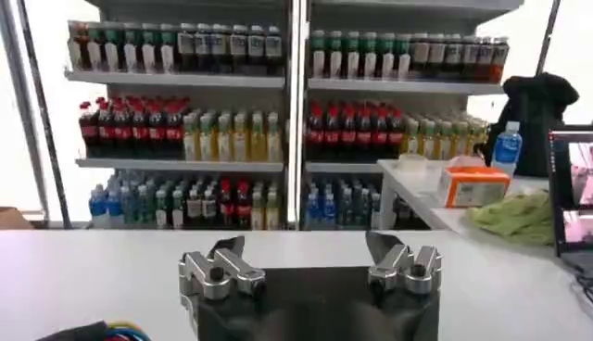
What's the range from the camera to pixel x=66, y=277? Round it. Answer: about 0.5 meters
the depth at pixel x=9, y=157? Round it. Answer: about 1.9 meters
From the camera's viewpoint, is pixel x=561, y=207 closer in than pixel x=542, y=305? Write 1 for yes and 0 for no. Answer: 0
